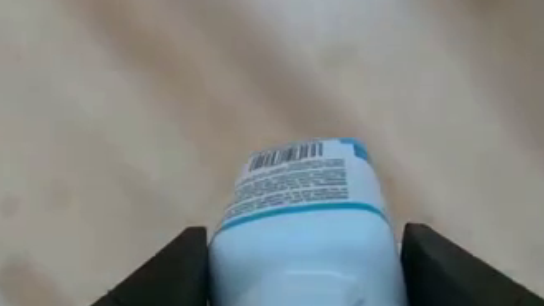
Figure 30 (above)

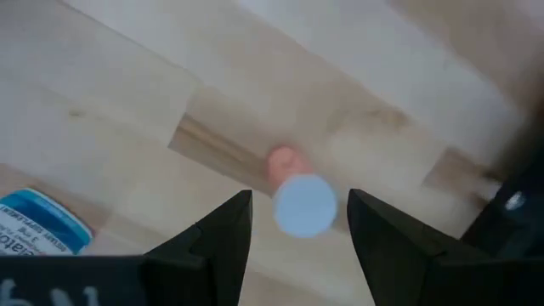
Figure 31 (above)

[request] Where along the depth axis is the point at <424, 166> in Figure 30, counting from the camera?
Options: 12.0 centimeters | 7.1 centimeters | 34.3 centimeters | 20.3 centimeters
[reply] 34.3 centimeters
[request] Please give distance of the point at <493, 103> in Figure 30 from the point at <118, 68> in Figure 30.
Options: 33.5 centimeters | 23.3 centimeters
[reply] 23.3 centimeters
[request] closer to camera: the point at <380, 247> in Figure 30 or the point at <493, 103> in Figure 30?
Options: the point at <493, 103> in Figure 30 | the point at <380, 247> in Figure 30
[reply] the point at <380, 247> in Figure 30
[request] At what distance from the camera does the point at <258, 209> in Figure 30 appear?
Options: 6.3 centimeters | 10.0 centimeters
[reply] 10.0 centimeters
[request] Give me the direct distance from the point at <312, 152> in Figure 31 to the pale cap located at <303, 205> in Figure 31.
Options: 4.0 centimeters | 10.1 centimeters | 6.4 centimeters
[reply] 6.4 centimeters
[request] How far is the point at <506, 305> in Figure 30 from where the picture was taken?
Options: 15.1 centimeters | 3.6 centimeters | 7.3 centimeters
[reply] 7.3 centimeters
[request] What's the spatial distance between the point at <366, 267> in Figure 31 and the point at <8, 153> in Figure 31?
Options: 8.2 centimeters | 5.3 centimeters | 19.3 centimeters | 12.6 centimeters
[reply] 19.3 centimeters
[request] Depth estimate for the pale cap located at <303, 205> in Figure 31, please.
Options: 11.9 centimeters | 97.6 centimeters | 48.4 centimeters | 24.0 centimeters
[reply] 11.9 centimeters
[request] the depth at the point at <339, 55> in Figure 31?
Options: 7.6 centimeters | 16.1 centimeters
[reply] 16.1 centimeters
